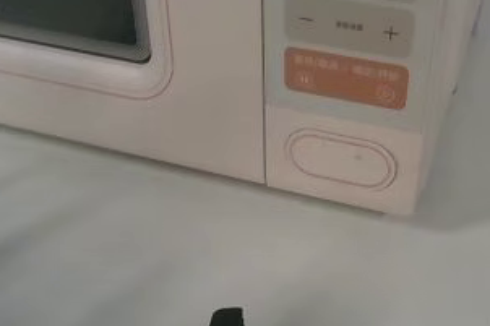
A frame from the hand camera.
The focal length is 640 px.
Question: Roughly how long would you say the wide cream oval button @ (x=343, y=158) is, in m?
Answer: Estimated 0.057 meters.

